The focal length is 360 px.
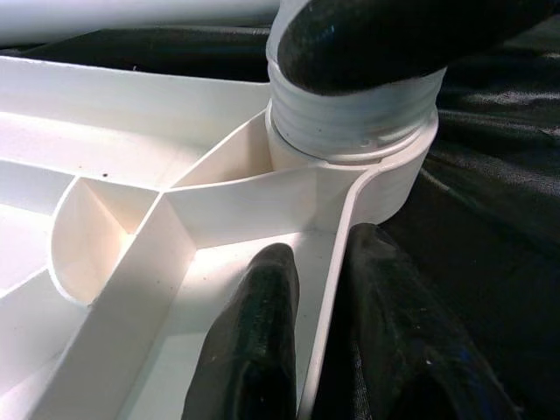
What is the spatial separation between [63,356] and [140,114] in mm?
118

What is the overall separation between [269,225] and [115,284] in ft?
0.173

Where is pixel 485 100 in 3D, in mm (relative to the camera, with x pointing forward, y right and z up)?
(153, 88, 48)

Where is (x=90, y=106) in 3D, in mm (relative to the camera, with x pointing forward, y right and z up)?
(177, -96, 52)

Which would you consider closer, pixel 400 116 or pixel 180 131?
pixel 400 116

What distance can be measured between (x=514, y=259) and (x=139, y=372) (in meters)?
0.124

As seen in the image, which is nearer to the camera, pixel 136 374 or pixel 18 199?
pixel 136 374

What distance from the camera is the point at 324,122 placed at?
94 millimetres

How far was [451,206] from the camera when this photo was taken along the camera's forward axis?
0.129 metres

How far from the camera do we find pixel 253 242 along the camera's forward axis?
0.429ft

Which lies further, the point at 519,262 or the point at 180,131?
the point at 180,131

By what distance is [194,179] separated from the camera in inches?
5.04

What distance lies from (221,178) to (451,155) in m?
0.091

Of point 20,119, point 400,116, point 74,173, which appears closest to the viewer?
point 400,116

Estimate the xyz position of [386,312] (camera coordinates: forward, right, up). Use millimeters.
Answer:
(62, 18, -18)

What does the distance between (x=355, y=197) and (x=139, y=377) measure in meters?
0.086

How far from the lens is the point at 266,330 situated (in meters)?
0.061

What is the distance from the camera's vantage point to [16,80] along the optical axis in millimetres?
182

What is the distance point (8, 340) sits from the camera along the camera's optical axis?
11.0 cm

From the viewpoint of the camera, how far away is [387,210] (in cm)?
12.0

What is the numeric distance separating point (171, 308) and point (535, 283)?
0.116 metres

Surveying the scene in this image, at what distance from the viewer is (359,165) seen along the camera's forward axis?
0.102 m

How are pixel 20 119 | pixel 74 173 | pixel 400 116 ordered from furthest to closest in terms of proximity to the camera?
pixel 20 119 > pixel 74 173 > pixel 400 116
